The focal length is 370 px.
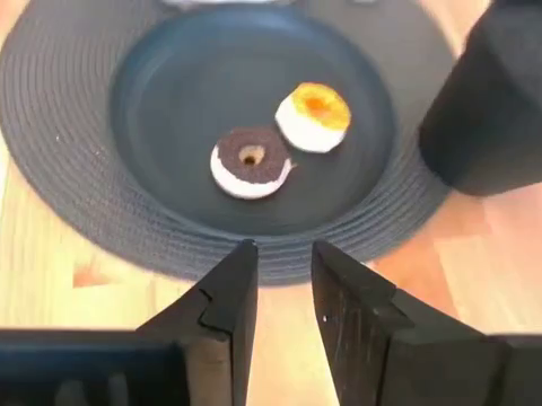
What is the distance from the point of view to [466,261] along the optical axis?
256 millimetres

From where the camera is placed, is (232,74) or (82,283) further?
(232,74)

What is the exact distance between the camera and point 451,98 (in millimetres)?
241

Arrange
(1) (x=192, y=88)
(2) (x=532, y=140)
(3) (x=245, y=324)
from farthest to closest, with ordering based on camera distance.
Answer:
(1) (x=192, y=88) → (2) (x=532, y=140) → (3) (x=245, y=324)

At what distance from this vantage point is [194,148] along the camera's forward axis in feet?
0.821

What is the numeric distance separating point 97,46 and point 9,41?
67 mm

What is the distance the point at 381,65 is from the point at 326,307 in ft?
0.906

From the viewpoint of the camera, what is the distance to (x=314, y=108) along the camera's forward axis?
0.829 ft

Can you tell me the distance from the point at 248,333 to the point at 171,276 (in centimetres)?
14.9

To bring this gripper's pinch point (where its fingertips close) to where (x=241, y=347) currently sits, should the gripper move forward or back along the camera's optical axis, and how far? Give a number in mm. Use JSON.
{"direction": "back", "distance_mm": 38}

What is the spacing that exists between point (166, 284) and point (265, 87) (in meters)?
0.162

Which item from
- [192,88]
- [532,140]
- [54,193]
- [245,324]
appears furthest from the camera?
[192,88]

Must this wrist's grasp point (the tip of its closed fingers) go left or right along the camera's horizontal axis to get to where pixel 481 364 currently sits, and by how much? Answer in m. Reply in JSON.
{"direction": "right", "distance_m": 0.018}

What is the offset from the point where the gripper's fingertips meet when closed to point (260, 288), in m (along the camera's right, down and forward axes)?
(-0.012, 0.034, 0.117)

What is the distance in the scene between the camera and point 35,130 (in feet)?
0.804

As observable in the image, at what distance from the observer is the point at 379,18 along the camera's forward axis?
13.35 inches

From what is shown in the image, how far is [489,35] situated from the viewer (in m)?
0.199

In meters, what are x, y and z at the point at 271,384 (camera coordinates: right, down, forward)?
(0.000, 0.102, 0.206)

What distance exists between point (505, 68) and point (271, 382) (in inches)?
8.19

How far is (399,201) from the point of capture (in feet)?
0.868

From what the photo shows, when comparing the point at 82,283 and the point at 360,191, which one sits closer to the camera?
the point at 82,283

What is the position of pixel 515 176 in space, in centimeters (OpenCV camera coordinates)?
(15.4, -1.7, 23.7)

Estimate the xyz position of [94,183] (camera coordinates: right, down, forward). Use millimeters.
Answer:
(-117, -13, 236)

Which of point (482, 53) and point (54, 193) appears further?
point (54, 193)

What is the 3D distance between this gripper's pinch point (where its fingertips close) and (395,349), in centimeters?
5.3

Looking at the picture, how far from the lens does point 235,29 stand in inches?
11.25

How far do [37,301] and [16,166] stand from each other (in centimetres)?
9.4
